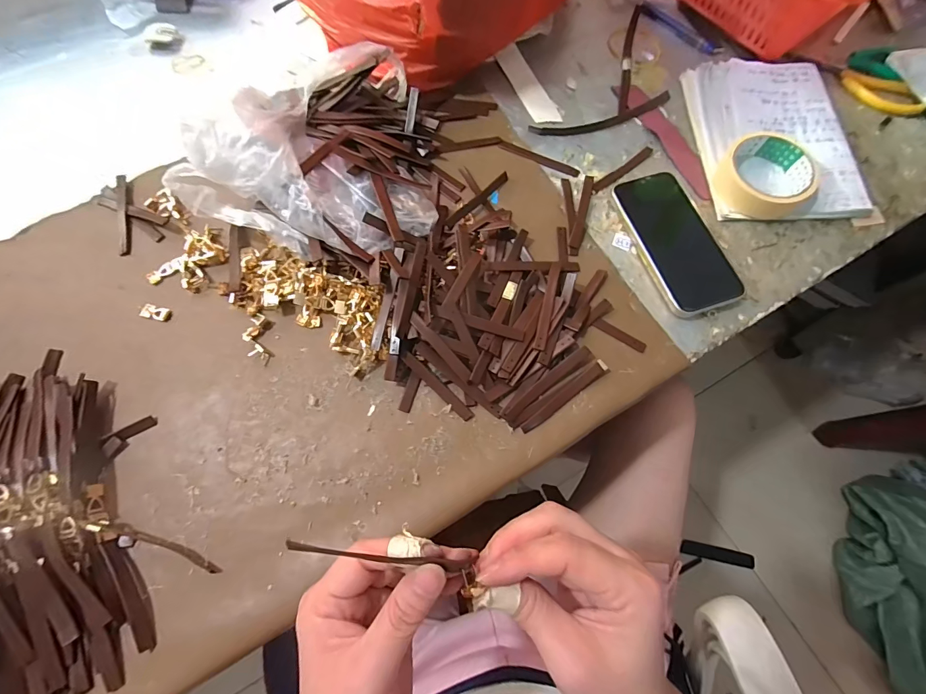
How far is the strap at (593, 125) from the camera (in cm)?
45.5
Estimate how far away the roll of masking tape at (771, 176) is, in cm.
41.7
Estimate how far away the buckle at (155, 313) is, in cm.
37.1
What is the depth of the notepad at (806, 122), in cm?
44.8
